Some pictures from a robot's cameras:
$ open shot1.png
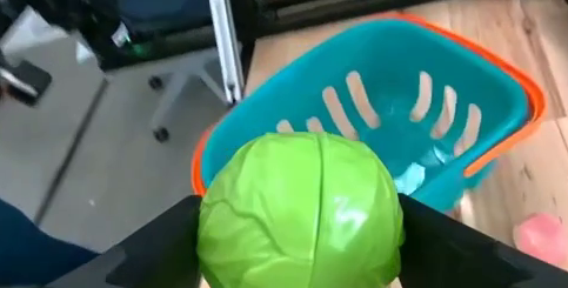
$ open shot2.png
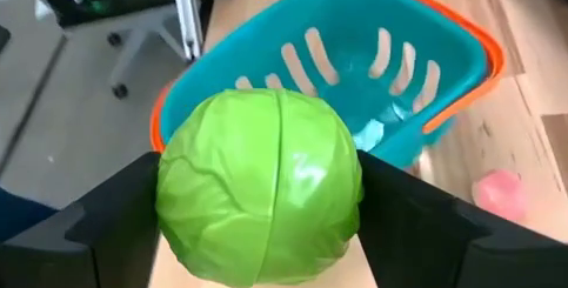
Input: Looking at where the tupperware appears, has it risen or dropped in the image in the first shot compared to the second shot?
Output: Dropped
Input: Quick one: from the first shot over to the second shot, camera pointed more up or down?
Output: Down
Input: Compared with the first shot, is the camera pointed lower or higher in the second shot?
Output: Lower
